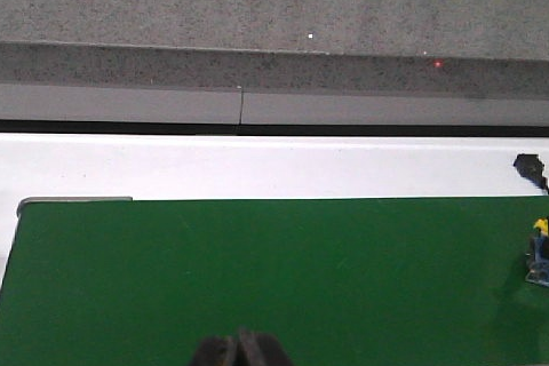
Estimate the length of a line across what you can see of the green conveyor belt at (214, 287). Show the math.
Physical size ≈ 33.7 cm
Edge pixels: (0, 298), (524, 272)
Size in pixels = sqrt((524 - 0)^2 + (298 - 272)^2) = 525 px
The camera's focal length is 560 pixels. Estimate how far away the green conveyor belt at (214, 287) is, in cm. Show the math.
Distance = focal length * physical size / size in pixels = 560 * 33.7 / 525 = 35.9 cm
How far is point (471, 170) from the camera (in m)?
0.57
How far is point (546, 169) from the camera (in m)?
0.58
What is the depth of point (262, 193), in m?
0.53
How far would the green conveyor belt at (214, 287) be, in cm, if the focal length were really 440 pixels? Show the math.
Distance = focal length * physical size / size in pixels = 440 * 33.7 / 525 = 28.2 cm
